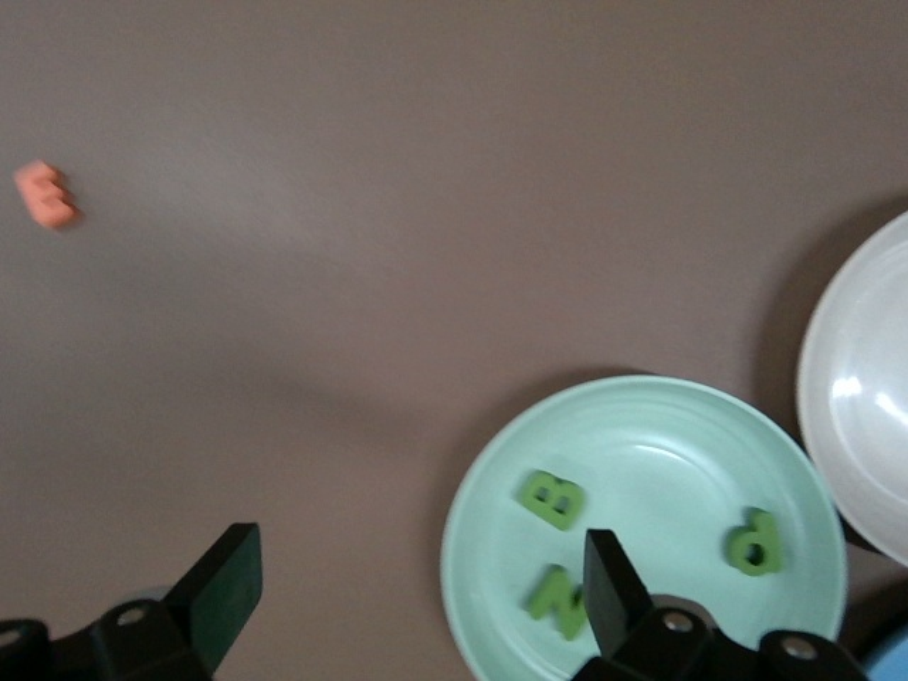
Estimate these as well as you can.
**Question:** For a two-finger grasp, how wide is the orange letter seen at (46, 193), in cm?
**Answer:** 2.5 cm.

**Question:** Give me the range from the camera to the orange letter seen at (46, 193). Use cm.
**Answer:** 30.6 cm.

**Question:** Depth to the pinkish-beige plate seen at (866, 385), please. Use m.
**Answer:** 0.283 m.

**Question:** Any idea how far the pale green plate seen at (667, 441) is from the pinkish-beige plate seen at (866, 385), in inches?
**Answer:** 4.2 in.

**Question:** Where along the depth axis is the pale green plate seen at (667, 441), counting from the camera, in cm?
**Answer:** 28.9 cm.

